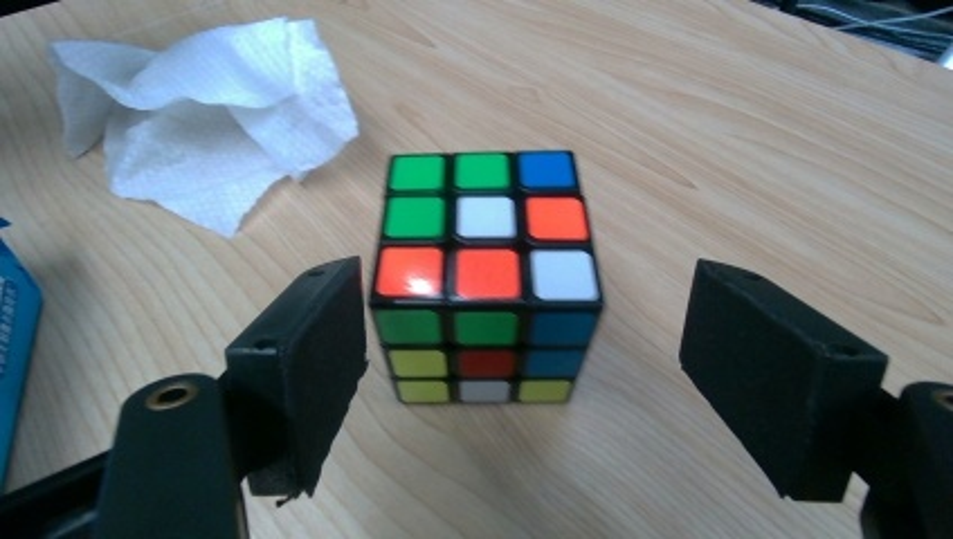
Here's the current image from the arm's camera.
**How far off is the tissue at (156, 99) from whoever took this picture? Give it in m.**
About 0.195 meters from the camera.

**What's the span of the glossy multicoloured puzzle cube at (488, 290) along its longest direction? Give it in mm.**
Roughly 74 millimeters at its longest.

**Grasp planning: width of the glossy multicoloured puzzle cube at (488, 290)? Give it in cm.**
I'd estimate 4.7 centimeters.

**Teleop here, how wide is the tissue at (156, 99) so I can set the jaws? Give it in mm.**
I'd estimate 81 millimeters.

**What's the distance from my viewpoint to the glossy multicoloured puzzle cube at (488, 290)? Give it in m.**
0.114 meters from the camera.

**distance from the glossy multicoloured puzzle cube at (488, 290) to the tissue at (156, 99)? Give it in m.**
I'd say 0.171 meters.

